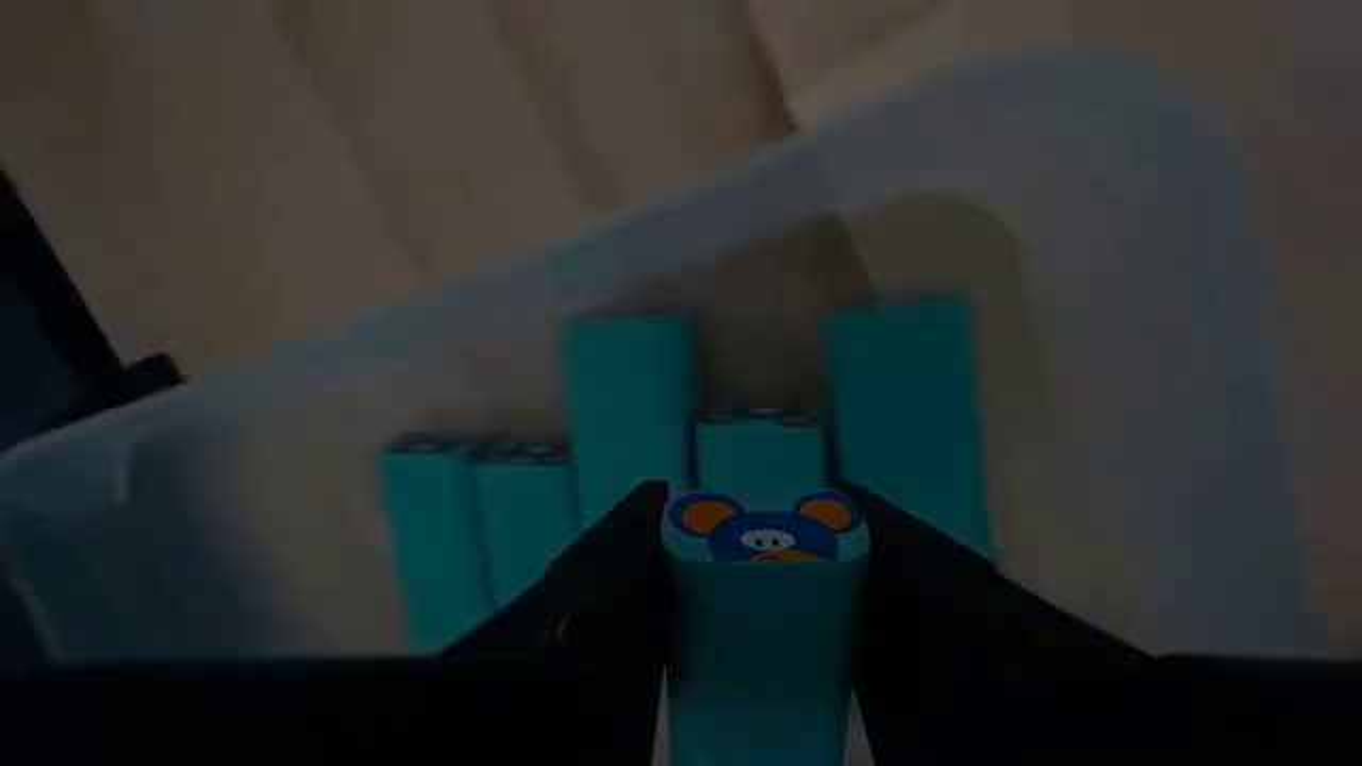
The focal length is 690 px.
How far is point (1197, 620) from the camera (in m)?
0.133
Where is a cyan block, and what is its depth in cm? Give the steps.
Pixel: (897, 343)
Edge pixels: (835, 439), (980, 425)
Apparent size = sqrt((980 - 835)^2 + (439 - 425)^2) = 146 px
Physical size ≈ 2.5 cm
Distance = focal length * physical size / apparent size = 690 * 2.5 / 146 = 11.8 cm
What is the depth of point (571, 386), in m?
0.139
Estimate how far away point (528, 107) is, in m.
0.146
